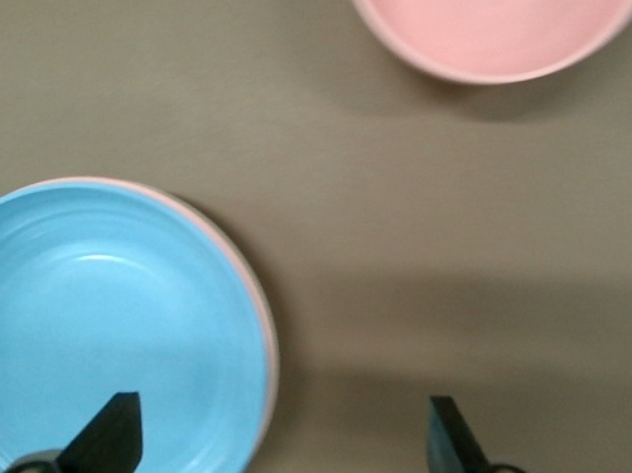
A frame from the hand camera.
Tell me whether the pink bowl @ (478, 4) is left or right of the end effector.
right
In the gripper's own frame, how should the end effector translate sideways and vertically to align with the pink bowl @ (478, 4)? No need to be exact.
4 inches right, 6 inches up
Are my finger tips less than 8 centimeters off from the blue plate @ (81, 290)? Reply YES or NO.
NO
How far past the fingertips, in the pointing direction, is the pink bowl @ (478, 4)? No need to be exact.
about 4 inches
